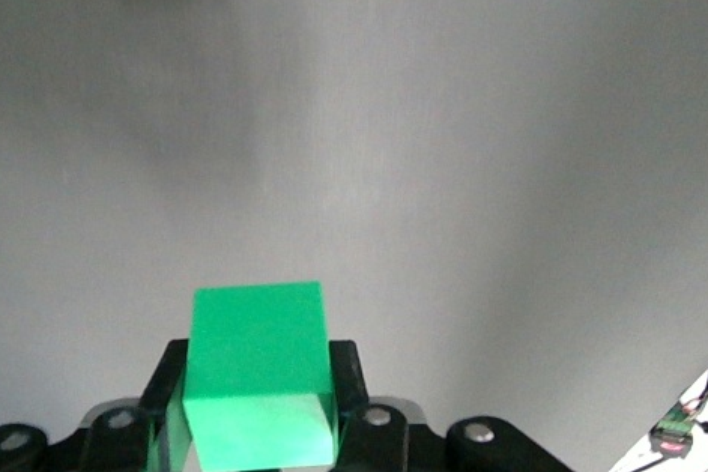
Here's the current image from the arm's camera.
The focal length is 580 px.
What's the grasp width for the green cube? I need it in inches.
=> 1.3
